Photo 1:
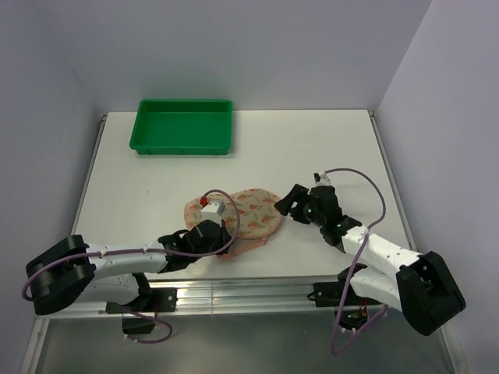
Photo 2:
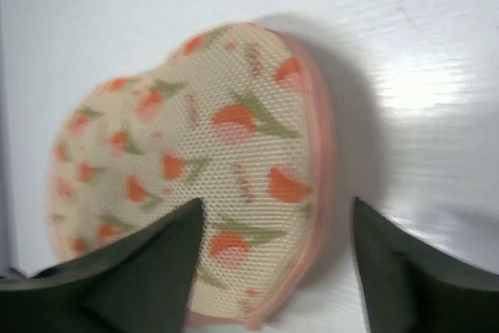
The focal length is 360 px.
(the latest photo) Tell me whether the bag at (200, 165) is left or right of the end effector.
Left.
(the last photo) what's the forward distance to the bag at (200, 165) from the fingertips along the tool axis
Approximately 4.3 cm.
